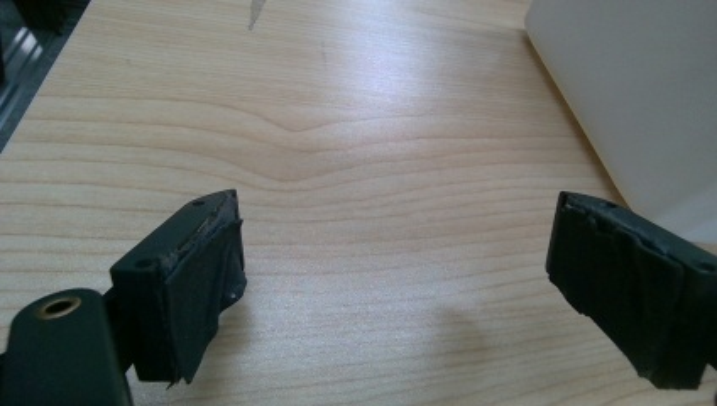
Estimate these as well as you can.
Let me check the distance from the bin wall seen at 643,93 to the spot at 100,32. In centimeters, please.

21.6 cm

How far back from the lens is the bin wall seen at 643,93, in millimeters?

141 mm

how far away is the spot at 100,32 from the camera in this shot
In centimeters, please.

14.7 cm

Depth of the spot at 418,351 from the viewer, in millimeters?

102 mm

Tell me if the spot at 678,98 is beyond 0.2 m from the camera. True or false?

false

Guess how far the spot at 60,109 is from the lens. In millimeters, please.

122 mm

